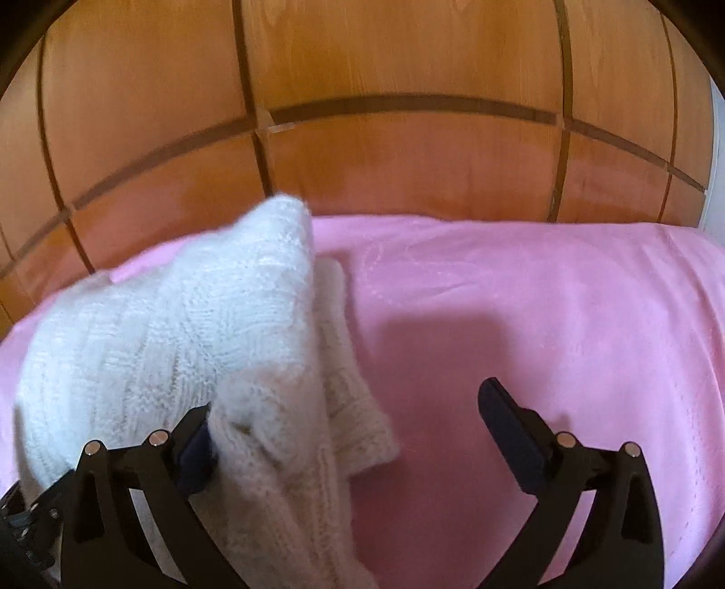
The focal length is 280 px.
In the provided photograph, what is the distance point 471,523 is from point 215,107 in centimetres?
39.1

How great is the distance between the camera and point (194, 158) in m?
0.253

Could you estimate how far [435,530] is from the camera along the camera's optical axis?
0.081 meters

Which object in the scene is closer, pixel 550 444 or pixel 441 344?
pixel 550 444

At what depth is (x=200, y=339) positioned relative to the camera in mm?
119

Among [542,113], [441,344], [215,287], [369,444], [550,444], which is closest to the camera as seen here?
[550,444]

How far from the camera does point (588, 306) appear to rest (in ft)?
0.531

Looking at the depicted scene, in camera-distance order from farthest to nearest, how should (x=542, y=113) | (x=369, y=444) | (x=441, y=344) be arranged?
(x=542, y=113) → (x=441, y=344) → (x=369, y=444)

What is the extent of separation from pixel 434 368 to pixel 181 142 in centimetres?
34.8

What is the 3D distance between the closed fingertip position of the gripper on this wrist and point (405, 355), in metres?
0.036

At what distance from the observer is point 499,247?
0.234m

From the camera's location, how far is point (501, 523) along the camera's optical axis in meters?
0.077

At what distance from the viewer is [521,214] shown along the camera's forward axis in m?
0.314

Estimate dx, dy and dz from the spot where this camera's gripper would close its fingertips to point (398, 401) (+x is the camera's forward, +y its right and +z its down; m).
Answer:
(0.004, 0.018, 0.012)

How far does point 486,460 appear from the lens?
0.102 metres

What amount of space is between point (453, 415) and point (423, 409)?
0.015 m

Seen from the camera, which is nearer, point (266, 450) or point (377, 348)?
point (266, 450)

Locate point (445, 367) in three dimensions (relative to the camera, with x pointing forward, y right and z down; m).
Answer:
(0.145, 0.047, 0.035)

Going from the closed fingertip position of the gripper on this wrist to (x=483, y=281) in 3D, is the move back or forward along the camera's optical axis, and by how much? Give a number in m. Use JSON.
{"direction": "forward", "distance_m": 0.068}

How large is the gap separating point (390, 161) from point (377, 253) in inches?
4.62

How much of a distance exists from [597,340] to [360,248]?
0.211m

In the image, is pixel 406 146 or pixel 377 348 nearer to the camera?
pixel 377 348

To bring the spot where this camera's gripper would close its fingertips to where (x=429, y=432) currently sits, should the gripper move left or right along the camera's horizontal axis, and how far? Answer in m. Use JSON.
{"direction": "right", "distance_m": 0.032}

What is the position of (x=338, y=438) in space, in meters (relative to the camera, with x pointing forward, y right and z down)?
(0.105, -0.009, 0.055)

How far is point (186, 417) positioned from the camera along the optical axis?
0.077 m

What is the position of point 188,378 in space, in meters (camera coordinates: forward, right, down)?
(0.110, -0.081, 0.035)

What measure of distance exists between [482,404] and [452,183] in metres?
0.269
